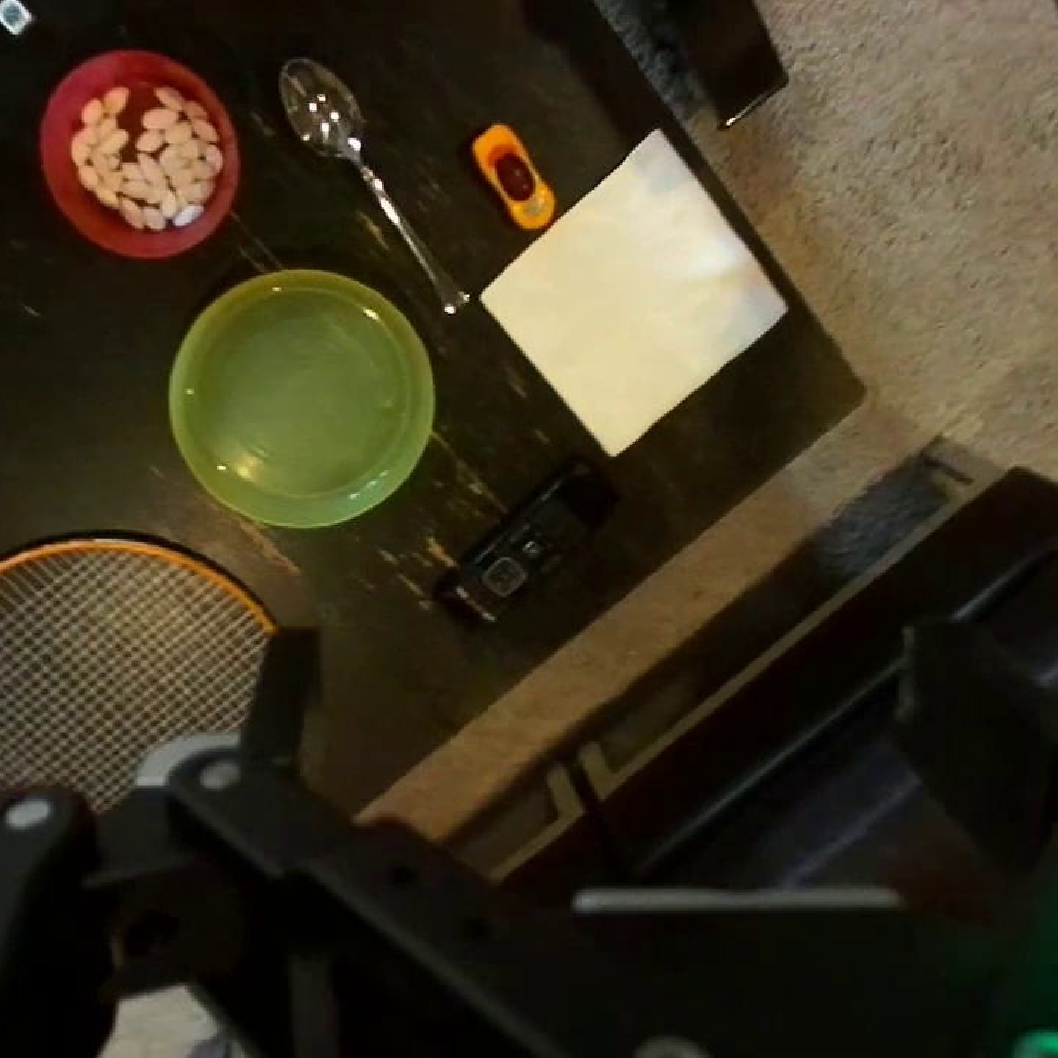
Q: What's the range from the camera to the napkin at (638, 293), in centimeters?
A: 77.3 centimeters
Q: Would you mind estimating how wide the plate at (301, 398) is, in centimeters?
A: 19.0 centimeters
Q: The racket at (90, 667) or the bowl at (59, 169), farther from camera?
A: the racket
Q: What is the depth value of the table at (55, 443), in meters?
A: 0.773 meters
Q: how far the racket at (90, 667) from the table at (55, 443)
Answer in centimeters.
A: 18.1 centimeters
